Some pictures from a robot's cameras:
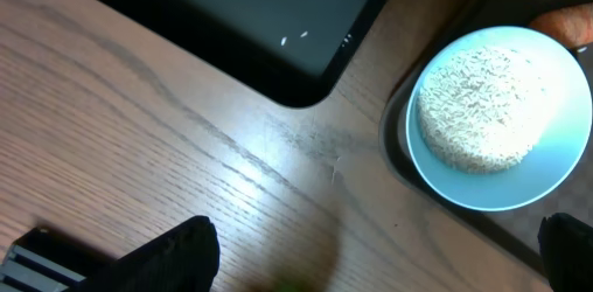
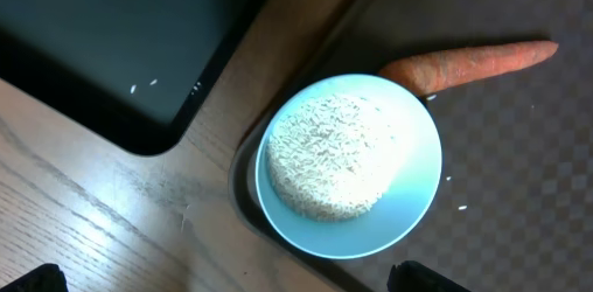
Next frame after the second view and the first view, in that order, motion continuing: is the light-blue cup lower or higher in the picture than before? Higher
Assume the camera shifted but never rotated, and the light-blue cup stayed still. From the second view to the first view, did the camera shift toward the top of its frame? No
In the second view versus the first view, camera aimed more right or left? Right
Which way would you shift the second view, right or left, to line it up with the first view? Right
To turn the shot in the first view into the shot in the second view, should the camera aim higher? Yes
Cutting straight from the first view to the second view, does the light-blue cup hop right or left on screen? Left
